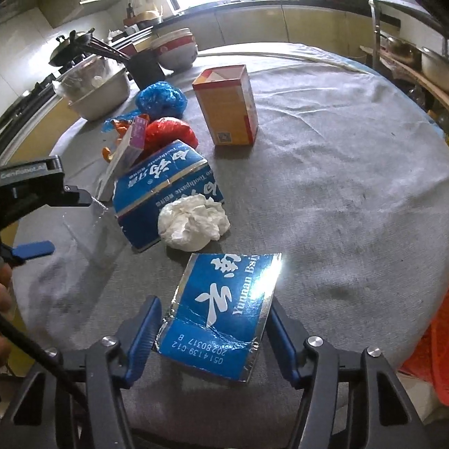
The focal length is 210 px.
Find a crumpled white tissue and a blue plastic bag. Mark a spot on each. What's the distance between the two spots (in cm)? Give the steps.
Crumpled white tissue: pixel (194, 226), depth ≈ 14.5 cm
Blue plastic bag: pixel (161, 97), depth ≈ 23.7 cm
Offset across the image ≈ 19.8 cm
Depth offset = 23.7 − 14.5 = 9.2 cm
Straight-line distance = √(offset across the image² + depth offset²) = √(19.8² + 9.2²) = 21.8 cm
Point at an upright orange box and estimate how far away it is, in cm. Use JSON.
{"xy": [228, 105], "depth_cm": 17.0}
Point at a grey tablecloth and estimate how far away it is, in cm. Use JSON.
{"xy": [344, 207], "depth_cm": 14.9}
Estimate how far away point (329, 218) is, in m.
0.15
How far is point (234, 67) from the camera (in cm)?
16.0
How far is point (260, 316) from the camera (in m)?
0.10
